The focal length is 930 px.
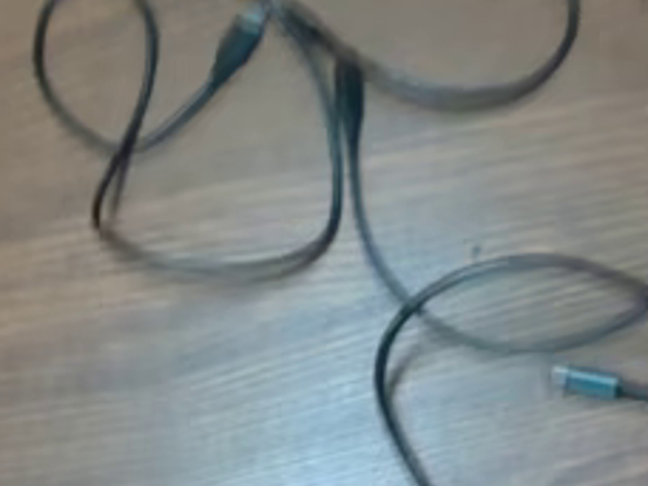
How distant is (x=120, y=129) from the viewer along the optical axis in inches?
18.74

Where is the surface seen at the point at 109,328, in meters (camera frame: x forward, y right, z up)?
(0.446, -0.104, -0.041)

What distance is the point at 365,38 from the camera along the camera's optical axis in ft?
1.561

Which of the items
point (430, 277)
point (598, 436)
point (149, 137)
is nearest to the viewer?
point (598, 436)

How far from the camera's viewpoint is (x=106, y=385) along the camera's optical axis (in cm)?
43.8

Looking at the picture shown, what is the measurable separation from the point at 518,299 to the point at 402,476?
0.311 ft

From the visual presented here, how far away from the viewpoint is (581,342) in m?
0.420

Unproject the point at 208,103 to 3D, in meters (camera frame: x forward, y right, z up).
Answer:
(0.475, -0.060, 0.073)

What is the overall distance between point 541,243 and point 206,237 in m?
0.160

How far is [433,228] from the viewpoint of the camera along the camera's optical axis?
1.451ft

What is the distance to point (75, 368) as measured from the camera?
44.2 cm

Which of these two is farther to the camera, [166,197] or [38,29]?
[38,29]

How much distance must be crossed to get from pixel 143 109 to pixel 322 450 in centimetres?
19.6

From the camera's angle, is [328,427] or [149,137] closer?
[328,427]

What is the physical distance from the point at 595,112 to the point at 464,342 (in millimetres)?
130

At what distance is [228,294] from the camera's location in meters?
0.444

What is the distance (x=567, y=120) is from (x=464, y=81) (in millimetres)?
53

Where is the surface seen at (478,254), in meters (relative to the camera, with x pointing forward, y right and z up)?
(0.436, 0.072, -0.005)

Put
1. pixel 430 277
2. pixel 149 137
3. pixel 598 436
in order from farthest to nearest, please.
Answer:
pixel 149 137 > pixel 430 277 > pixel 598 436

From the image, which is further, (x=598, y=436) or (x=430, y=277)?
(x=430, y=277)

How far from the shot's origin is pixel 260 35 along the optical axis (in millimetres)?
481

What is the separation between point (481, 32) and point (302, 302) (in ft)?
0.542

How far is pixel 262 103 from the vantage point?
1.547ft
